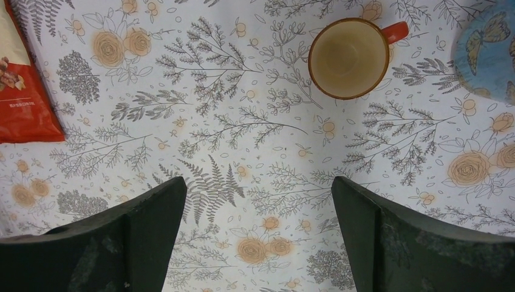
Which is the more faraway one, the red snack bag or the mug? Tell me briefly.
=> The red snack bag is the more distant one.
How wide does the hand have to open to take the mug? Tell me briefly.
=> Maybe 6.2 cm.
